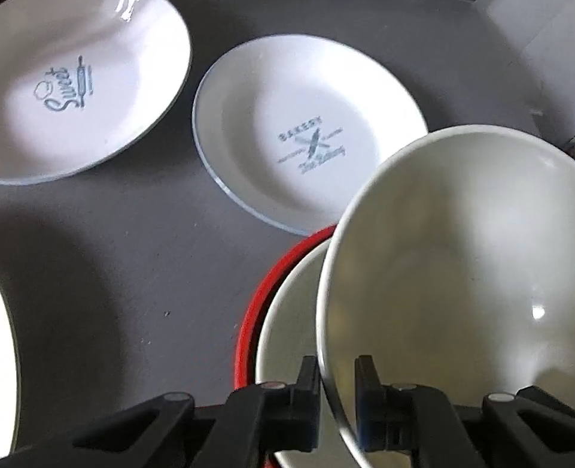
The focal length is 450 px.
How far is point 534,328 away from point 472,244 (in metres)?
0.05

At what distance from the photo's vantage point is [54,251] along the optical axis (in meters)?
0.26

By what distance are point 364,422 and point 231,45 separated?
34.0 cm

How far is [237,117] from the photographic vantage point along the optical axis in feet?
1.04

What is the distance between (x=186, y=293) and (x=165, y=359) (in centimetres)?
4.3

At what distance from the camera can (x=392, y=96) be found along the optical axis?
34.1cm

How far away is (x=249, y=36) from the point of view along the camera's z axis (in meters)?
0.37

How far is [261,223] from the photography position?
30.4cm

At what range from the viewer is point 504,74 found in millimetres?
449

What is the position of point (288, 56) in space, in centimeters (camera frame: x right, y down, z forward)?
(-0.2, -14.1, 33.7)

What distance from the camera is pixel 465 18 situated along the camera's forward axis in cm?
47.2

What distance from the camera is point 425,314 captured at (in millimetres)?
177

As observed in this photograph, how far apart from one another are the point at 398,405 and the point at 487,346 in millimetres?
103

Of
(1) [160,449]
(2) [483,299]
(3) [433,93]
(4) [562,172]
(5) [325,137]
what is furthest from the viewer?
(3) [433,93]

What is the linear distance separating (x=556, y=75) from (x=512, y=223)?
66.9cm

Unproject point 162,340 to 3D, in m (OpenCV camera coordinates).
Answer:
(-0.077, 0.063, 0.259)

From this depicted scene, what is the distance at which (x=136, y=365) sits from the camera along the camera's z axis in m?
0.25

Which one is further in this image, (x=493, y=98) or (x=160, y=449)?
(x=493, y=98)

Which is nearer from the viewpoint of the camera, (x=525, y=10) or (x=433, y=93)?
(x=433, y=93)

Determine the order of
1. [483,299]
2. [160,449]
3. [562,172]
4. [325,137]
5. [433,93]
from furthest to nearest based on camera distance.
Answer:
[433,93] → [325,137] → [483,299] → [562,172] → [160,449]

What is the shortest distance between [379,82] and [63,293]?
0.28 m

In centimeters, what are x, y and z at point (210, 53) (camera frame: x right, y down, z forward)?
(-6.7, -15.1, 35.2)

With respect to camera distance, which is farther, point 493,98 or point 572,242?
point 493,98
